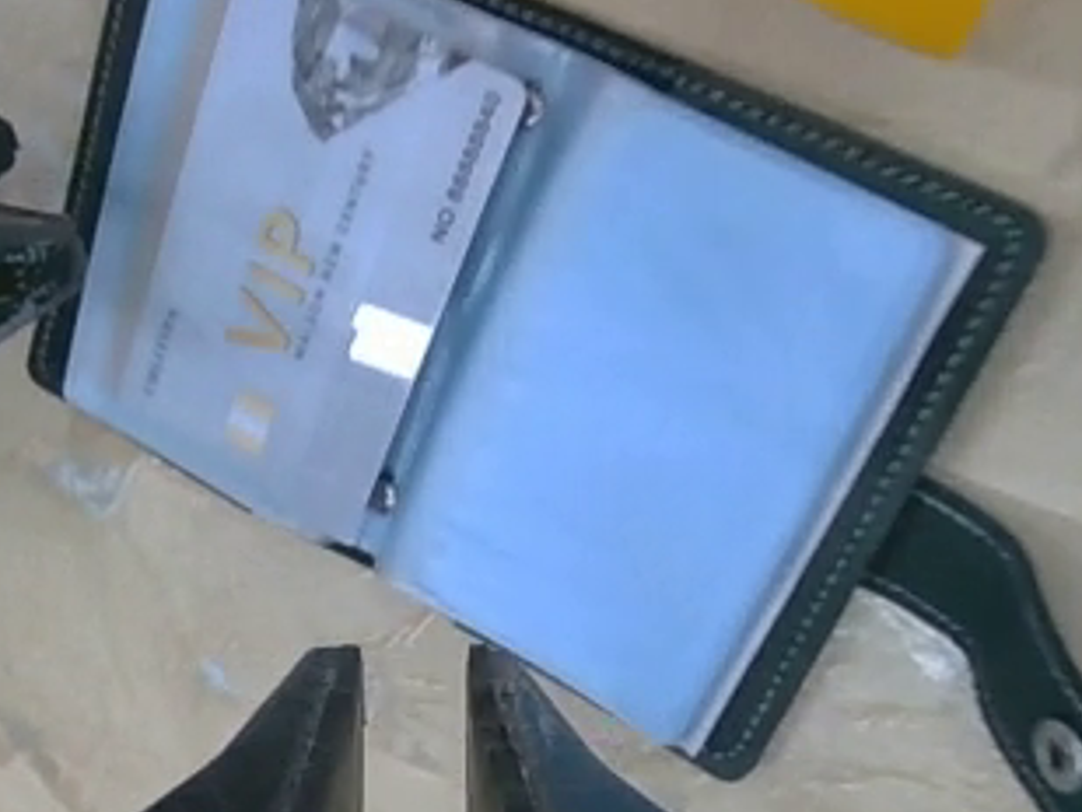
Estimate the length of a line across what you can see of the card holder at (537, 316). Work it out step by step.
Actual size ≈ 17.1 cm
Edges: (80, 157), (1016, 549)
Size in pixels = √((1016 - 80)² + (549 - 157)²) = 1015 px
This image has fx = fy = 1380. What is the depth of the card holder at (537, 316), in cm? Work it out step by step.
Distance = focal length × actual size / size in pixels = 1380 × 17.1 / 1015 = 23.2 cm
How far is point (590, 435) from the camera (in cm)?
22.1
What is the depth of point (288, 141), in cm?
22.5
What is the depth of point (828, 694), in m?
0.23
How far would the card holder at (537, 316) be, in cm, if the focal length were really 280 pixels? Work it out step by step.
Distance = focal length × actual size / size in pixels = 280 × 17.1 / 1015 = 4.7 cm
